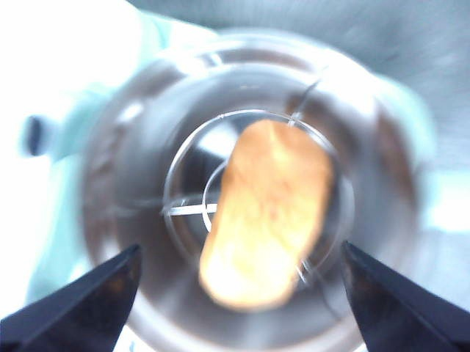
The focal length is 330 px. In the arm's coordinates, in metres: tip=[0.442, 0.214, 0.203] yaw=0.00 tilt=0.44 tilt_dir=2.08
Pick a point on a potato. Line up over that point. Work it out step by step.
Potato: at (277, 175)
Spot straight below the gripper: (258, 237)
Error right in the picture ≈ 0.009 m
Error up in the picture ≈ 0.030 m
Picture right, in the arm's axes = (cos(yaw), sin(yaw)) = (cos(0.00), sin(0.00)) = (1.000, 0.000)
Picture up, in the arm's axes = (-sin(yaw), cos(yaw)) = (0.000, 1.000)
Move = error right * picture right + error up * picture up = 0.009 * (1.000, 0.000) + 0.030 * (0.000, 1.000) = (0.009, 0.030) m
Goal = tip + move = (0.442, 0.214) + (0.009, 0.030) = (0.451, 0.244) m
Length of the move = sqrt(0.009^2 + 0.030^2) = 0.031 m
Lined up to begin with (within 0.02 m)? 0.031 >= 0.02, so no
